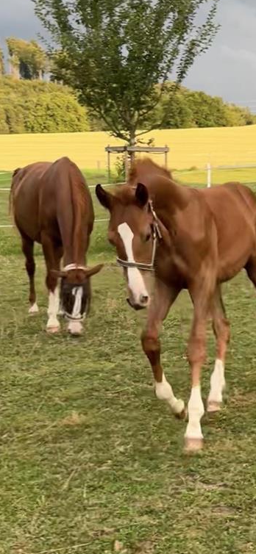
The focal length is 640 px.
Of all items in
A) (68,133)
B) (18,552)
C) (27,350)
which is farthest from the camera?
(68,133)

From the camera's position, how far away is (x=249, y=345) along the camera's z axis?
583cm

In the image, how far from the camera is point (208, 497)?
3193 millimetres

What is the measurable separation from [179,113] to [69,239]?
7943 mm

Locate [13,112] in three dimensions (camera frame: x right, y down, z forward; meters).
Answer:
(-10.50, -15.19, 59.22)

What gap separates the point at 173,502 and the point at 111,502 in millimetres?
314

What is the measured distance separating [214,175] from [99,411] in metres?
26.9

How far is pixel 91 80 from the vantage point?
423 inches

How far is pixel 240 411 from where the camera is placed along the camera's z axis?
430cm

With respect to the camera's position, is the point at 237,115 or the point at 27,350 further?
the point at 237,115

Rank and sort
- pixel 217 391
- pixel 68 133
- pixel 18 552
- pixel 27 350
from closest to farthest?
pixel 18 552
pixel 217 391
pixel 27 350
pixel 68 133

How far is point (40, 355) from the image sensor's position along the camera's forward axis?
5.93m

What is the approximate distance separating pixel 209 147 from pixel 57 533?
40.8 meters

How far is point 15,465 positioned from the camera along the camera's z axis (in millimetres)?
3711

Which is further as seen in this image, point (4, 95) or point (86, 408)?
point (4, 95)

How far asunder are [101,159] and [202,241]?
36.3 m

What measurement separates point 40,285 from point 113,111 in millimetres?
3846

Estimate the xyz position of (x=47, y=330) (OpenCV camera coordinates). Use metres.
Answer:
(-0.84, 0.55, 6.68)

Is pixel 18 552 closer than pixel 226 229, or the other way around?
pixel 18 552

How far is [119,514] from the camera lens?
3089 mm

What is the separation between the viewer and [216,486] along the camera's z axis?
3.31 metres

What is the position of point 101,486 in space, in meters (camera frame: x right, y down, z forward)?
(-0.14, 1.11, 3.39)

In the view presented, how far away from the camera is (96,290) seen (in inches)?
341
